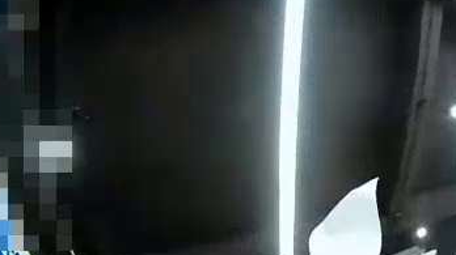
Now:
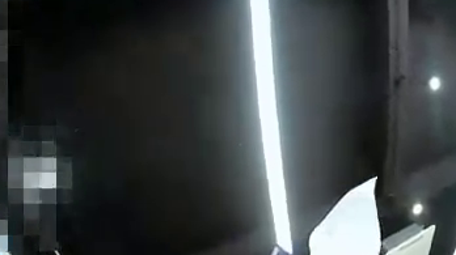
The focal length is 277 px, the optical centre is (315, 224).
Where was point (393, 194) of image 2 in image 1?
[400, 214]
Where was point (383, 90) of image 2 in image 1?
[404, 111]
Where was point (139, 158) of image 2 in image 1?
[154, 146]
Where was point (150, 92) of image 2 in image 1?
[174, 81]
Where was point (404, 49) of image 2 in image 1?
[430, 72]
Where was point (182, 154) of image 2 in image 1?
[198, 148]
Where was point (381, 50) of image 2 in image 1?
[408, 70]
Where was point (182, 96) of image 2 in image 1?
[206, 90]
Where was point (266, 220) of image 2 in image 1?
[271, 223]
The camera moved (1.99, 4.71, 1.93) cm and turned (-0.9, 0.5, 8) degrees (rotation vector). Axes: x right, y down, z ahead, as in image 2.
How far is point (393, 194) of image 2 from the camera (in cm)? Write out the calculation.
Match in image 1: (400, 214)
Lens distortion: small
With the camera's turn undone = (400, 214) rotated by (0.9, -0.5, -8) degrees = (395, 198)
Parallax in y = 198 − 194 = 4 px, too small to triangulate
Depth by eye ≈ 299.7 cm
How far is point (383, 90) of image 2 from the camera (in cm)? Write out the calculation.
Match in image 1: (404, 111)
Lens distortion: too large to triangulate
Depth by eye ≈ 232.0 cm
